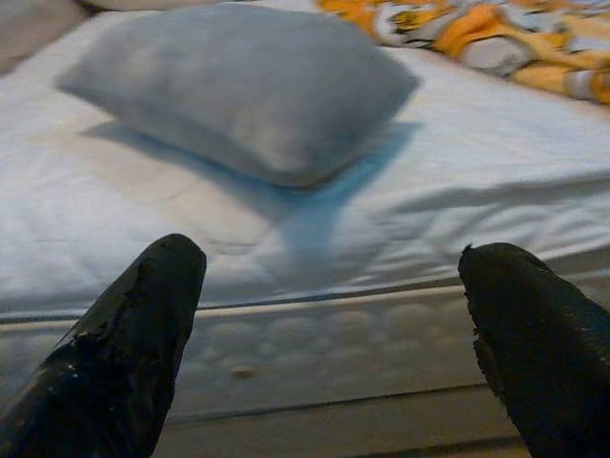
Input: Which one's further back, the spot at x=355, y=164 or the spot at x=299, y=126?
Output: spot at x=355, y=164
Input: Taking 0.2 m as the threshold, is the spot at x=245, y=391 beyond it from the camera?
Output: Yep
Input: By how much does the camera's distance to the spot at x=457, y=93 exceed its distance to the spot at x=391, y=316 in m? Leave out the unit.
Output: 0.135
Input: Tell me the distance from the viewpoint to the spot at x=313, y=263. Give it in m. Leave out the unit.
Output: 0.373
